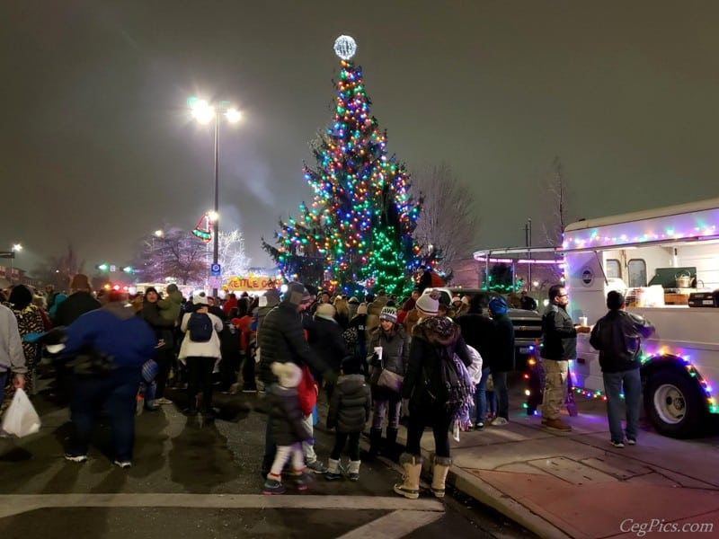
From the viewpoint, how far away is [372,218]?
22953 millimetres

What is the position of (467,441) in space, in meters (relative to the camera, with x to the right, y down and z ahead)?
(1.34, 2.13, 6.93)

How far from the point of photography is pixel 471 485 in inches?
212

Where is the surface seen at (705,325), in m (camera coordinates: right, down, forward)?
(4.10, 0.67, 6.66)

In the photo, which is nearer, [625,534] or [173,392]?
[625,534]

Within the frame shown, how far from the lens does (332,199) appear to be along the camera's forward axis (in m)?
24.2

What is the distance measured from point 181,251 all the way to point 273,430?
5616 centimetres

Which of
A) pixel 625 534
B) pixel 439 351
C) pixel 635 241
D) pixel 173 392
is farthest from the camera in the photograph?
pixel 173 392

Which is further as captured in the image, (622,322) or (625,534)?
(622,322)

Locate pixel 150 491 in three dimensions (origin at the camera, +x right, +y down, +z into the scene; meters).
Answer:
(-1.92, 2.04, 5.15)

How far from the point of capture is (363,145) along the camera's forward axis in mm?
23969

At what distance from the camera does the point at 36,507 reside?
15.4ft

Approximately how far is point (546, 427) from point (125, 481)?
5226 mm

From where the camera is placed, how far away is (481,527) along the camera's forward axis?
183 inches

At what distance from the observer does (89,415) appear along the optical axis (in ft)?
18.4

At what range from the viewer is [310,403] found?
543 cm

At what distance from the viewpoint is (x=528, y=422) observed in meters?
7.96

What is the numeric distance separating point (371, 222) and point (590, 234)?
582 inches

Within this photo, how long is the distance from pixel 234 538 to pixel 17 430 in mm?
2941

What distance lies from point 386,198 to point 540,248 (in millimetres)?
11269

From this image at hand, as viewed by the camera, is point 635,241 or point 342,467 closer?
point 342,467

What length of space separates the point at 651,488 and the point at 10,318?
6683 mm

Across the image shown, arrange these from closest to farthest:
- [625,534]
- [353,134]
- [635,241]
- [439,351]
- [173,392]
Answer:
[625,534] → [439,351] → [635,241] → [173,392] → [353,134]
